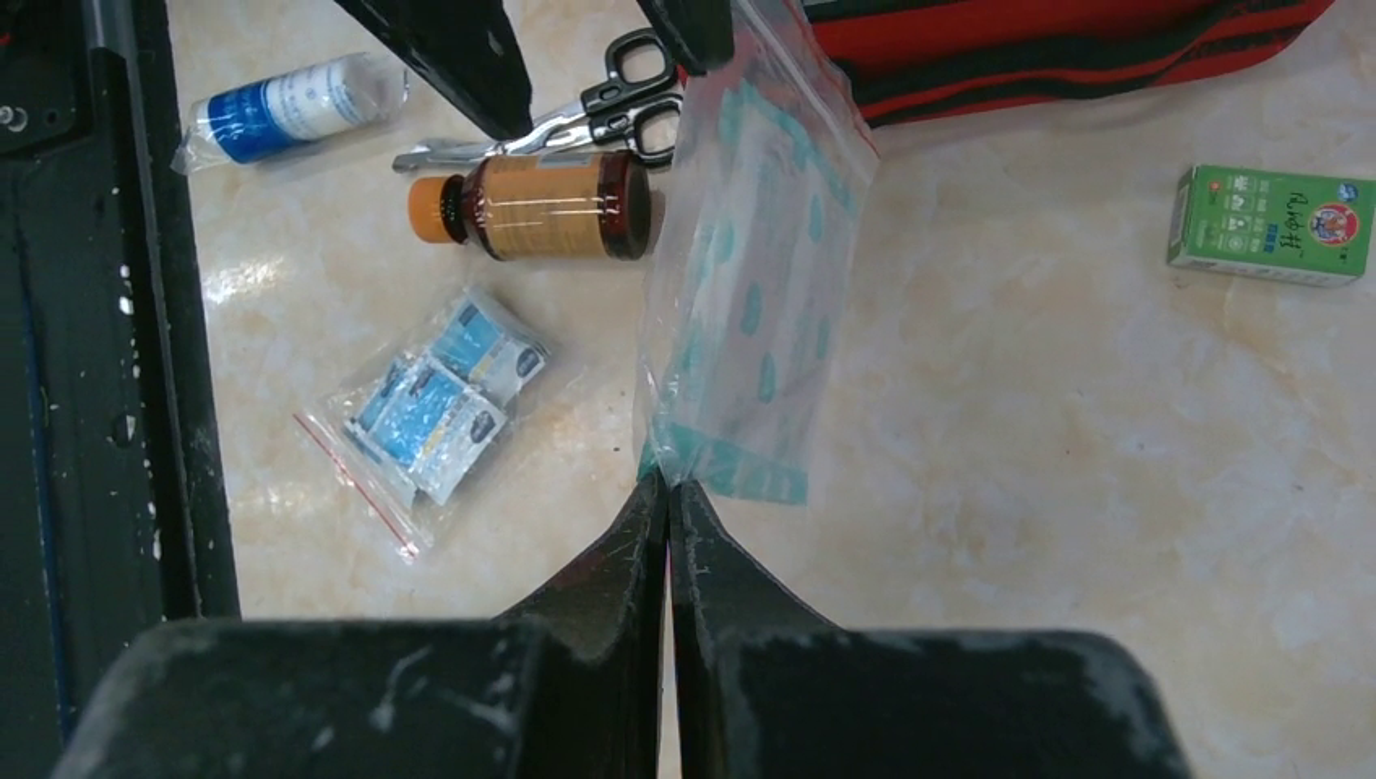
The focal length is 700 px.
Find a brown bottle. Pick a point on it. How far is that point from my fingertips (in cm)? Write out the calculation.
Where the fingertips would meet: at (669, 491), depth ≈ 14.9 cm
Brown bottle: at (560, 203), depth ≈ 27.6 cm
Forward = object depth - fingertip depth = 27.6 - 14.9 = 12.7 cm
Right of the fingertips ≈ -4.6 cm
Down from the fingertips ≈ -9.6 cm
Straight-line distance = sqrt(forward^2 + right^2 + down^2) = sqrt(12.7^2 + (-4.6)^2 + (-9.6)^2) = 16.6 cm
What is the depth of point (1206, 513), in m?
0.264
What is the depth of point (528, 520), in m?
0.315
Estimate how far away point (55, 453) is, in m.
0.363
